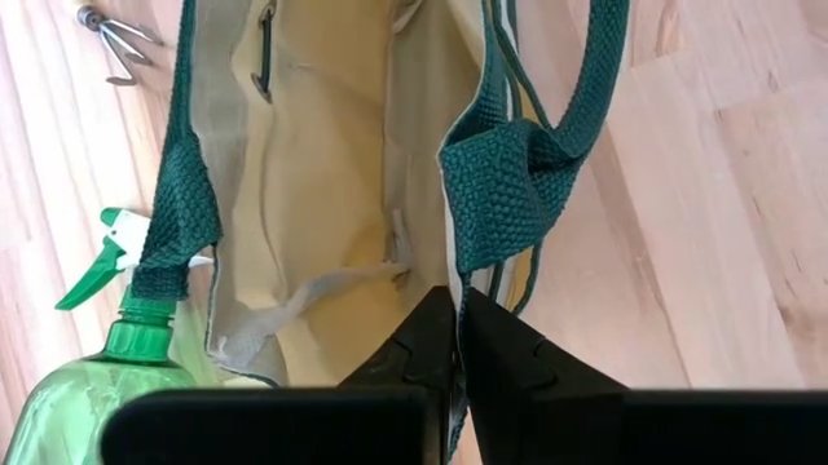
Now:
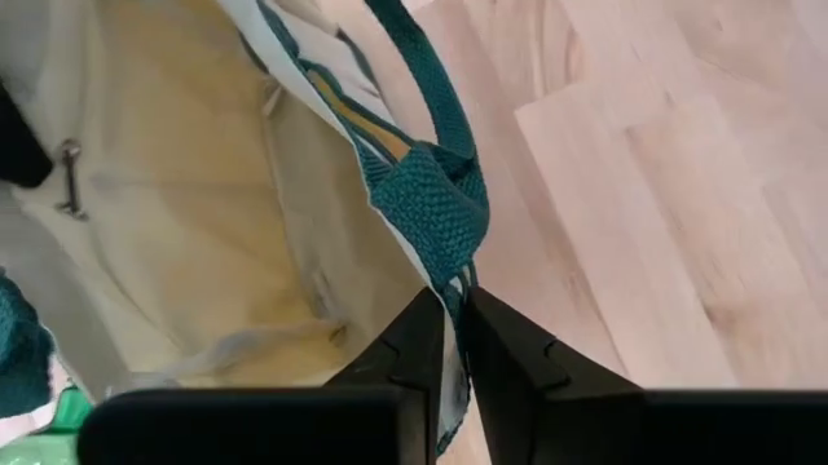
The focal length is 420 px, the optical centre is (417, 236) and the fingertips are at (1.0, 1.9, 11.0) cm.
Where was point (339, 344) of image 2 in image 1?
[399, 287]
